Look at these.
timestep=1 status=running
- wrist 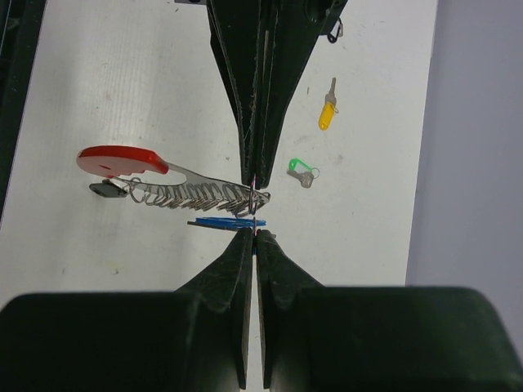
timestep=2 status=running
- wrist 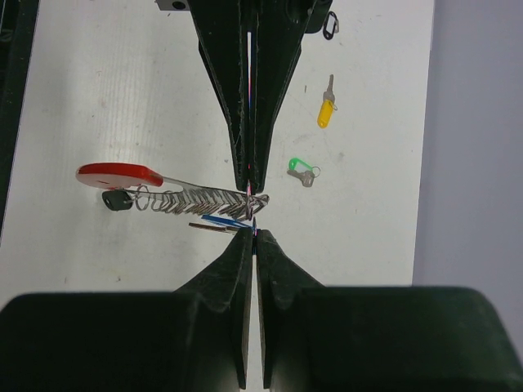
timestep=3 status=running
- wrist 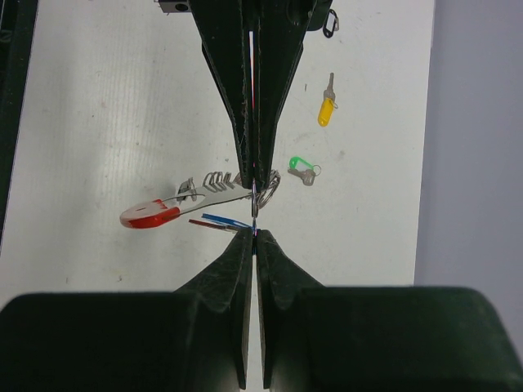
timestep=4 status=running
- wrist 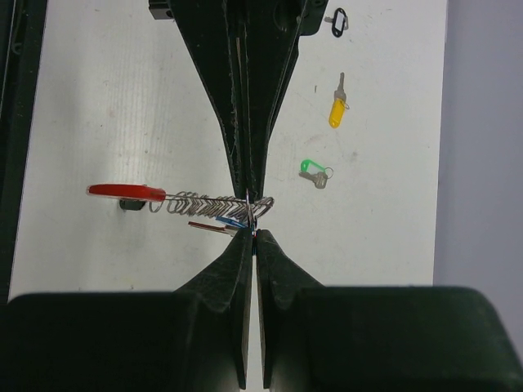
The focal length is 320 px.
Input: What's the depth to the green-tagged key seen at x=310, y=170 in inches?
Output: I'd say 19.0 inches.
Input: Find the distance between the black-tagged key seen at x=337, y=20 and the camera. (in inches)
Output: Around 20.3 inches.
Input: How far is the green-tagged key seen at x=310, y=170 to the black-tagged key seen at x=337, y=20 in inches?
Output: I get 10.0 inches.
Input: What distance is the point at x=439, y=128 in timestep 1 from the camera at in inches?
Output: Roughly 27.7 inches from the viewpoint.
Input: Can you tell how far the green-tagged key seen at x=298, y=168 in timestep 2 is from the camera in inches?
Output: About 19.5 inches.
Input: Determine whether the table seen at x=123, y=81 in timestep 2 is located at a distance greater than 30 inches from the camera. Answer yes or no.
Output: No
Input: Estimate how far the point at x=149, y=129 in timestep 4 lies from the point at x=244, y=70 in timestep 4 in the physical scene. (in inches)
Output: My estimate is 11.0 inches.
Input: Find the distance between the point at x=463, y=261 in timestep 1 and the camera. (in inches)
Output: Close to 24.4 inches.
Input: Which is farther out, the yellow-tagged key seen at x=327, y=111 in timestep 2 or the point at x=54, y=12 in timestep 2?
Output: That would be the yellow-tagged key seen at x=327, y=111 in timestep 2.
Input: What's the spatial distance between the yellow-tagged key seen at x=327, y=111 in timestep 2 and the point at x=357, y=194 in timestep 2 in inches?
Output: ~6.2 inches
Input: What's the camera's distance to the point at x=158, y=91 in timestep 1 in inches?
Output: The depth is 14.5 inches.
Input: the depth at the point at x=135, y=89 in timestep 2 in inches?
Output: Its depth is about 14.0 inches.
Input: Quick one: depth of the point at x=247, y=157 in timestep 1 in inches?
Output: About 5.4 inches from the camera.
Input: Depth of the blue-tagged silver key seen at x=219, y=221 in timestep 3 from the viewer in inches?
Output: Close to 16.5 inches.
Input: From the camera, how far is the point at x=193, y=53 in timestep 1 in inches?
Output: It's about 15.4 inches away.
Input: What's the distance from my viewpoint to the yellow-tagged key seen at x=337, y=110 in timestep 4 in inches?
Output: It's roughly 20.3 inches from the lens.
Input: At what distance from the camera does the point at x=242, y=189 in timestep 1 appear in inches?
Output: Its depth is about 6.0 inches.
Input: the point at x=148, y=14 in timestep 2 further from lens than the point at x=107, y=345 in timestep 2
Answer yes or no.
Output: Yes
